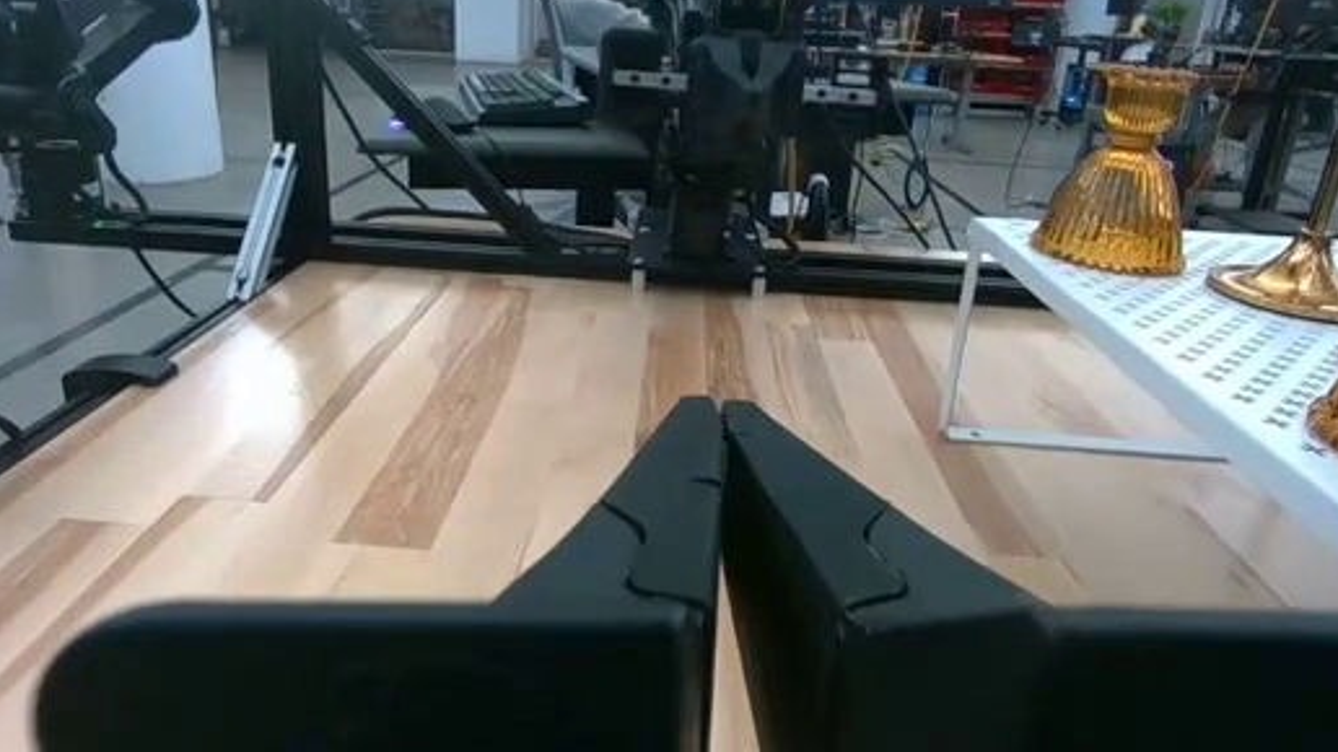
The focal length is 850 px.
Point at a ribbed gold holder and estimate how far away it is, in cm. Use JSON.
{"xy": [1108, 229], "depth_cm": 38.9}
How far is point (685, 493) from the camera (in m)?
0.076
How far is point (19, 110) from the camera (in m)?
0.723
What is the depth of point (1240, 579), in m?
0.391
